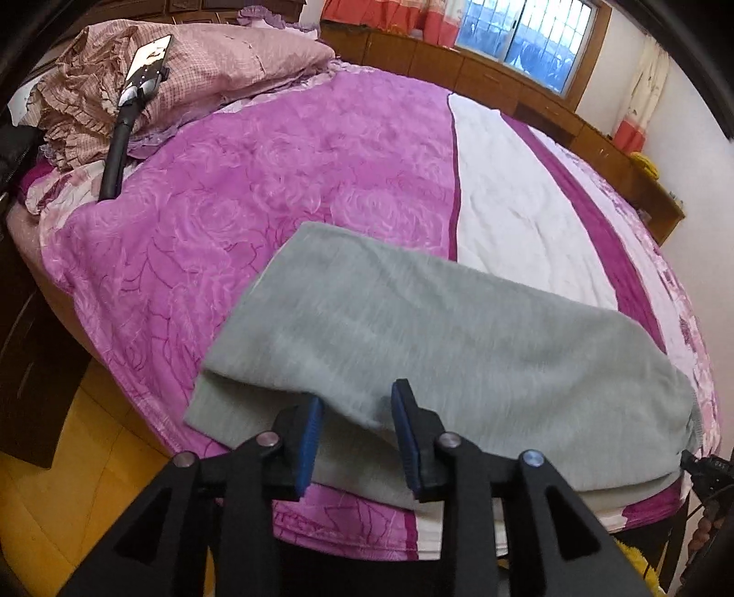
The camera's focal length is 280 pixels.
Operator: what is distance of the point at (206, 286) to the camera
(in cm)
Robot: 15
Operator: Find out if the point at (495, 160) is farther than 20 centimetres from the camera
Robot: Yep.
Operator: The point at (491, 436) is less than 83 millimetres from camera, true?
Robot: Nope.
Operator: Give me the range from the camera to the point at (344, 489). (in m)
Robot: 0.12
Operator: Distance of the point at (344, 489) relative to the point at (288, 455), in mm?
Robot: 67
